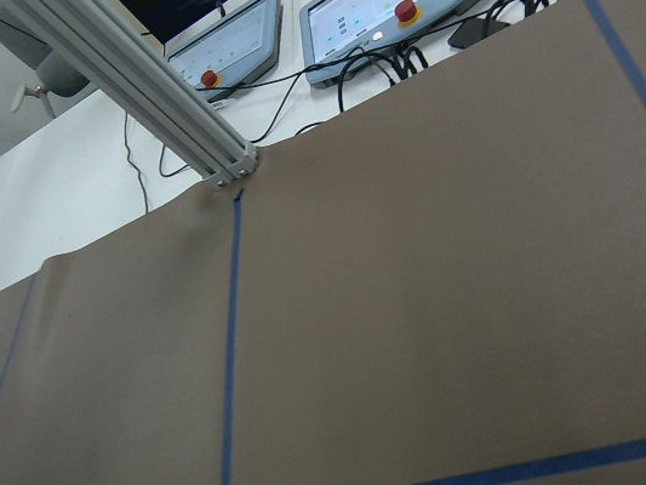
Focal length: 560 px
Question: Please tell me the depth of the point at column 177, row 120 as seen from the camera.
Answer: 58.5 cm

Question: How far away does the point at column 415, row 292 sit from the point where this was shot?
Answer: 44.8 cm

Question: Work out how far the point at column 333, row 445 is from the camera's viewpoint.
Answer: 41.8 cm

